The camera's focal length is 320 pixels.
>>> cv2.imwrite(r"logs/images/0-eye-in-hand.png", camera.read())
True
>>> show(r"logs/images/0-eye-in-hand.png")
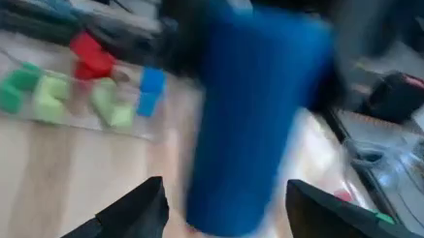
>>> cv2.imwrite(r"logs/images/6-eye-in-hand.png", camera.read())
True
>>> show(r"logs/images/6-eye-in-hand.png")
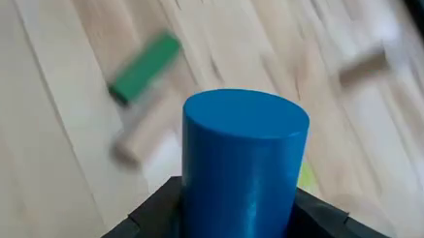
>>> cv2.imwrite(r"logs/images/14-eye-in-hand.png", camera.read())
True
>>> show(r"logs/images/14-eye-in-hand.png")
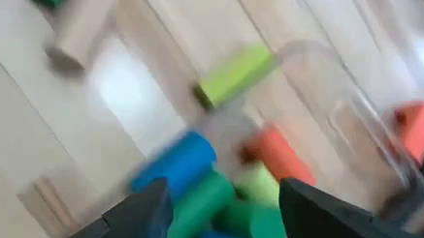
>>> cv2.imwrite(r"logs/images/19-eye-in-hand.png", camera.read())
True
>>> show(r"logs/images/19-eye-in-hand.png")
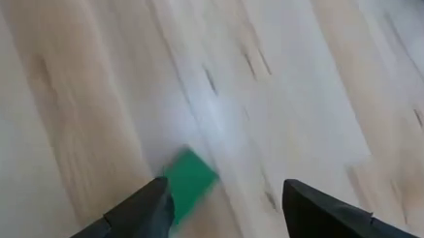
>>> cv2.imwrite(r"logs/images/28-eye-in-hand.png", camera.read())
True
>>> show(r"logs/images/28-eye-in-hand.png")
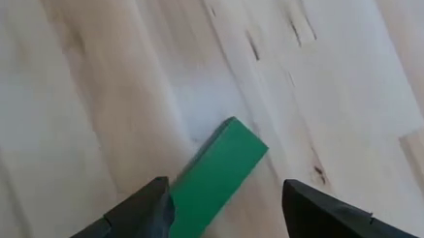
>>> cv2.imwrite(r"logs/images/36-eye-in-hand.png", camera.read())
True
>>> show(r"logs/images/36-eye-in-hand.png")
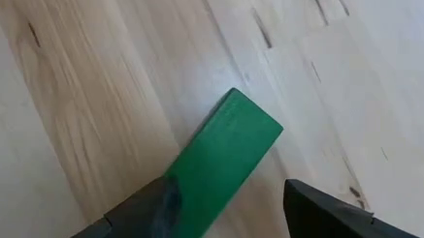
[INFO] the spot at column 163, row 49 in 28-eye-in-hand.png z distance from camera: 166 mm
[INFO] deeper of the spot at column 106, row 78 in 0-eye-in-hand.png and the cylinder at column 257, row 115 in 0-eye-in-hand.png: the spot at column 106, row 78 in 0-eye-in-hand.png
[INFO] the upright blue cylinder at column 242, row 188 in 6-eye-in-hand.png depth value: 71 mm
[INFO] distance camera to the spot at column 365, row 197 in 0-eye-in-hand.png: 544 mm
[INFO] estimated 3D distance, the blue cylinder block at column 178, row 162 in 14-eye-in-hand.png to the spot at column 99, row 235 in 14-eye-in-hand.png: 159 mm
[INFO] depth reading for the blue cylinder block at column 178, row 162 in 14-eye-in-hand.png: 222 mm
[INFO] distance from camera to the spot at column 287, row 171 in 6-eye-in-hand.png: 73 mm
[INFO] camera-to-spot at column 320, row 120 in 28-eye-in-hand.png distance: 175 mm
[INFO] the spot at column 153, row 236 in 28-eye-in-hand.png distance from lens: 79 mm
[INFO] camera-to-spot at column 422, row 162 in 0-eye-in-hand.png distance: 2818 mm
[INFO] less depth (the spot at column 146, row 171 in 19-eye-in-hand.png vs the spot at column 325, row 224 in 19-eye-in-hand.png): the spot at column 325, row 224 in 19-eye-in-hand.png
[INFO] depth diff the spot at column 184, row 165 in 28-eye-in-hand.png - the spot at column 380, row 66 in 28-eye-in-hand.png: -27 mm
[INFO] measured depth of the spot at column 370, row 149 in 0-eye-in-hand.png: 590 mm
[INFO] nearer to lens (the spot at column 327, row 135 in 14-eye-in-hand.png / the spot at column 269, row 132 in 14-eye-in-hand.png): the spot at column 269, row 132 in 14-eye-in-hand.png
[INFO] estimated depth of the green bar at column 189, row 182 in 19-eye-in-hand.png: 158 mm
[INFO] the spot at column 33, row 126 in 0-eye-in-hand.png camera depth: 369 mm
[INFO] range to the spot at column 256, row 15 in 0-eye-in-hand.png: 73 mm
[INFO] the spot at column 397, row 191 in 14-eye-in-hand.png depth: 334 mm
